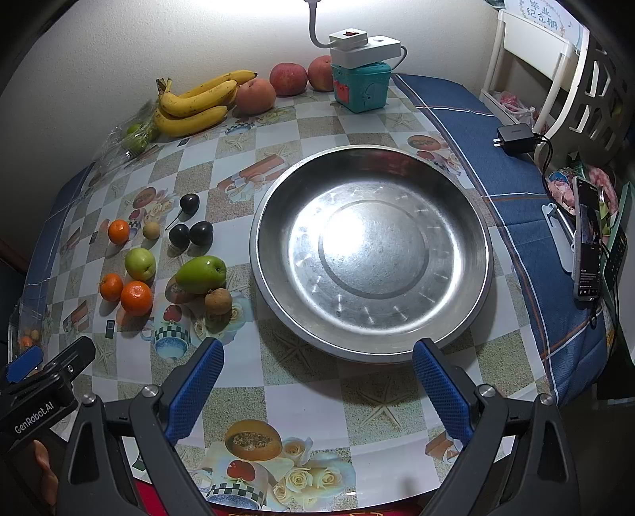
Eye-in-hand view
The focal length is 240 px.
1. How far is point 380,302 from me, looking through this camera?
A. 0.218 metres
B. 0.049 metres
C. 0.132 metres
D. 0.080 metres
A
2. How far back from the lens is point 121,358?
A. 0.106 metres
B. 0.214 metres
B
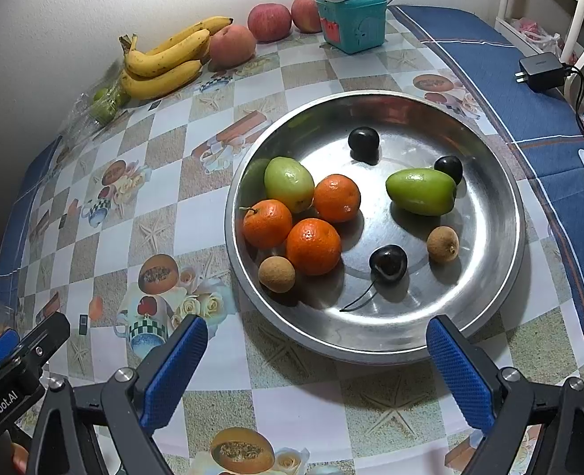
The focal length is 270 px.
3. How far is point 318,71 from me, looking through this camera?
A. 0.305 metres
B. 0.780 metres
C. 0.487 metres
A
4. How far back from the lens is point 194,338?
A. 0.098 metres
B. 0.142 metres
A
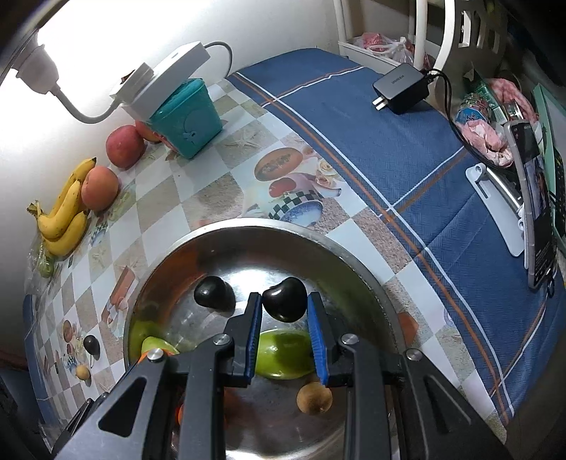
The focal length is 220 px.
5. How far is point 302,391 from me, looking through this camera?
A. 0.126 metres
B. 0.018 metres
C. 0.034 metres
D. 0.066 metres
A
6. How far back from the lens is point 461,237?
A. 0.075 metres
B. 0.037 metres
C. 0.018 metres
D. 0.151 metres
D
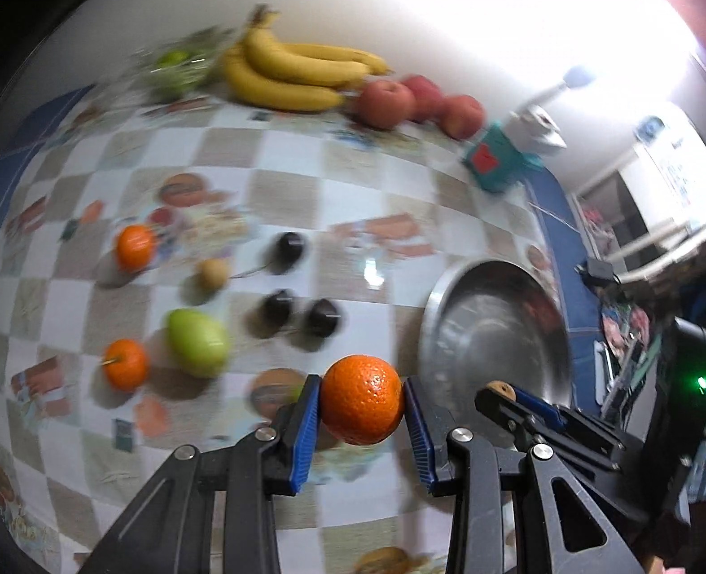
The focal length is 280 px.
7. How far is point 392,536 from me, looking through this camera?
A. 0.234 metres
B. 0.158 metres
B
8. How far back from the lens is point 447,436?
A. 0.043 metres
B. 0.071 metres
B
